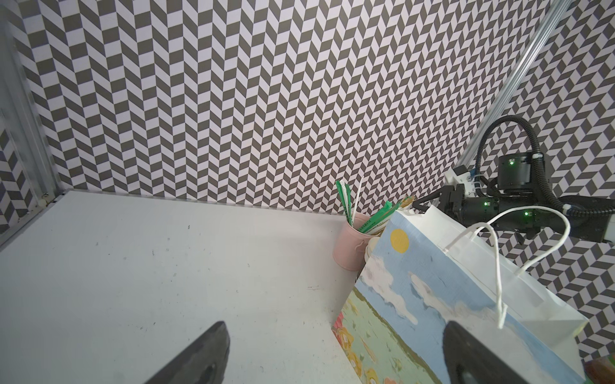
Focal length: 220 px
Estimate the true distance between the surface at (467, 359) and the surface at (475, 18).
Answer: 0.851 m
What's the z-distance of the surface at (475, 18) from the camera?
Answer: 0.608 m
How much distance separates the camera from the surface at (467, 359)?
Answer: 0.078 m
Farther one, the surface at (408, 115) or the surface at (550, 214)?
Answer: the surface at (408, 115)
Depth estimate for the surface at (414, 322), please.
Answer: 0.280 m
Can you tell if the surface at (279, 107) is more than 0.2 m away from the camera? Answer yes or no.
Answer: yes
Camera distance of the surface at (111, 241)?
Answer: 0.416 m
